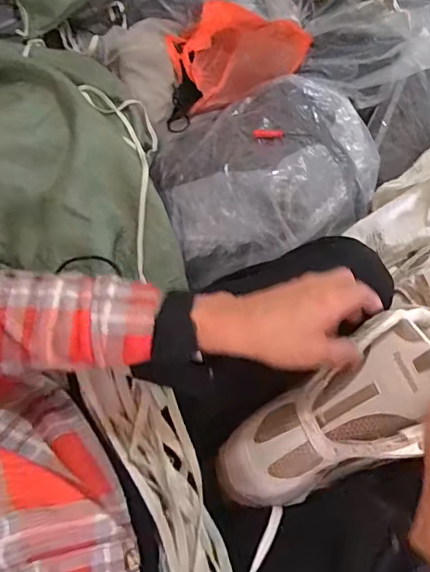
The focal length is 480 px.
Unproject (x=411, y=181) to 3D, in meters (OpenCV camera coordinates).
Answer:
(0.334, -0.182, 0.756)

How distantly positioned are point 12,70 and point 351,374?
784 millimetres

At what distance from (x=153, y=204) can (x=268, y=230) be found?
0.173 meters

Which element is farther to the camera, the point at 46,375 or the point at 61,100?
the point at 61,100

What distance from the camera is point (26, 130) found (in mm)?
801

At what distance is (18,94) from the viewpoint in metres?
0.828

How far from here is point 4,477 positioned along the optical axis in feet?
0.883

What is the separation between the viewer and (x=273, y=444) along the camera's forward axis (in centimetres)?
43.9

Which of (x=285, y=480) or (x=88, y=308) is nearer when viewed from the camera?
(x=88, y=308)

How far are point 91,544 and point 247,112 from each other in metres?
0.663

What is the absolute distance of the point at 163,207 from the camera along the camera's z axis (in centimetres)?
71.5

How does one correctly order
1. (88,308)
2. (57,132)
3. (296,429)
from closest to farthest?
(88,308), (296,429), (57,132)

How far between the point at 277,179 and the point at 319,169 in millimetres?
79

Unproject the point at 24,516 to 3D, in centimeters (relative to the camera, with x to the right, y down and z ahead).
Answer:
(-8.7, 10.4, 26.9)

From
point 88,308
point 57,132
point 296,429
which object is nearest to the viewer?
point 88,308

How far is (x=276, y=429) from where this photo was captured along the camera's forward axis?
44.1 cm

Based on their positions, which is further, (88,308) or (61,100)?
(61,100)

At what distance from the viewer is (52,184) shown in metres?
0.763

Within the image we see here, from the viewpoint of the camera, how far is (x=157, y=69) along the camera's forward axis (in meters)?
0.863

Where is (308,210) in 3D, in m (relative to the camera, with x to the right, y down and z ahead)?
(0.152, -0.127, 0.742)

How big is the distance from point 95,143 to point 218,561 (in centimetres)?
57.0

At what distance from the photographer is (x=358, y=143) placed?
773mm

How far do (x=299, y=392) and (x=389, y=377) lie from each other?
0.085 metres
